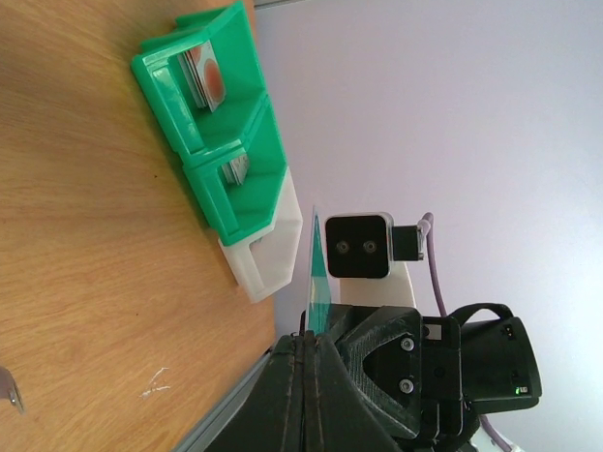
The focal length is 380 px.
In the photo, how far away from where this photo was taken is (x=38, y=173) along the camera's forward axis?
10.35 inches

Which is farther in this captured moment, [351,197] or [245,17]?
[351,197]

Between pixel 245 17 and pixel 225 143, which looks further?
pixel 245 17

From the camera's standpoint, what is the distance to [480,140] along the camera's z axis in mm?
676

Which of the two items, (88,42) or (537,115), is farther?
(537,115)

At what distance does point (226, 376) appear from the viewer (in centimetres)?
52.8

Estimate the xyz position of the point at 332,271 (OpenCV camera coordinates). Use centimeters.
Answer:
(2.1, 3.0, 25.5)

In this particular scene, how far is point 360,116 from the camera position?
725 mm

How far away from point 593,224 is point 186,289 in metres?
0.668

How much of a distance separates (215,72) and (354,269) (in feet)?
1.179

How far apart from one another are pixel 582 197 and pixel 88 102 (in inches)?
29.07

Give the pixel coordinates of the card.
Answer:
[319, 282]

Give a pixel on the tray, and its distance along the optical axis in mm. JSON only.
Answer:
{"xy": [160, 73], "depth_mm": 348}

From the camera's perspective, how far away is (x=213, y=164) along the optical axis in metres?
0.415

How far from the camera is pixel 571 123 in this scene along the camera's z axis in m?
0.640

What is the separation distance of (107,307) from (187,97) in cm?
26.0

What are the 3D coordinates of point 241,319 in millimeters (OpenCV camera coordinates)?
(-93, 145, 587)

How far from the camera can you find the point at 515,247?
2.205 feet

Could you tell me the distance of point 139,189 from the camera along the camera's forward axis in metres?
0.368
